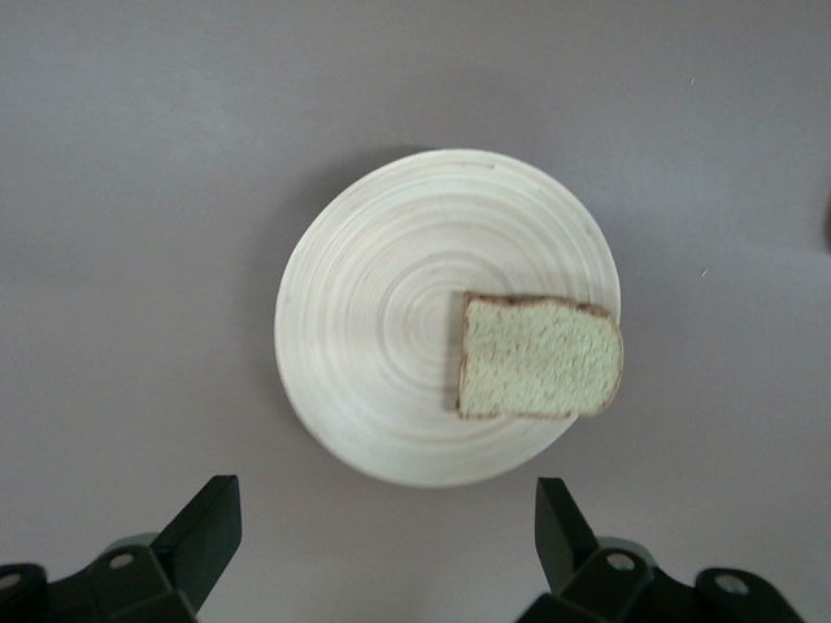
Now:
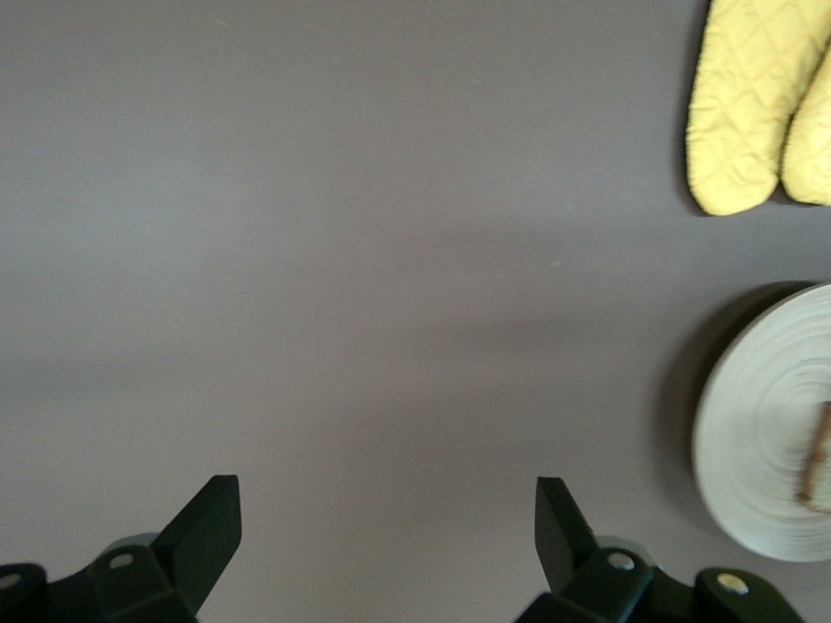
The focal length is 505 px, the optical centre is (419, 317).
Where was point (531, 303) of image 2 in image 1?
[671, 305]
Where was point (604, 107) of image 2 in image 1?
[791, 134]
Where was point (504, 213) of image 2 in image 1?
[675, 216]
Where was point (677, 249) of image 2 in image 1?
[804, 282]
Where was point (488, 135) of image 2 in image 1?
[685, 138]
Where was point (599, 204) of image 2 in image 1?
[755, 226]
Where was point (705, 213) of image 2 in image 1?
out of view
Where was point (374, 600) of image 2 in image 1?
[455, 551]
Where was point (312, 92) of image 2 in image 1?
[541, 53]
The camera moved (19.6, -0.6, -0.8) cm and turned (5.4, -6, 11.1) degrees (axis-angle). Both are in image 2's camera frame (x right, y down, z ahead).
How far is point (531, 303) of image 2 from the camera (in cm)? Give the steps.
Same point in image 1: (671, 305)
Lens distortion: small
Without the rotation = (671, 305) rotated by (-5.4, 6, -11.1) degrees = (737, 297)
Shift in x = 737 - 531 = 206 px
Pixels from centre = 737 - 419 = 318 px
Depth = (focal length · move right - pixels from centre · move ahead) / shift = (505 · 19.6 - 318 · (-0.8)) / 206 = (9898 - (-254.4)) / 206 = 10152.4 / 206 = 49.3 cm
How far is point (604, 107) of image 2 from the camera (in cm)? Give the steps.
Same point in image 1: (791, 134)
Lens distortion: small
Without the rotation = (791, 134) rotated by (-5.4, 6, -11.1) degrees = (822, 98)
Shift in x = 822 - 604 = 218 px
Pixels from centre = 822 - 419 = 403 px
Depth = (focal length · move right - pixels from centre · move ahead) / shift = (505 · 19.6 - 403 · (-0.8)) / 218 = (9898 - (-322.4)) / 218 = 10220.4 / 218 = 46.9 cm
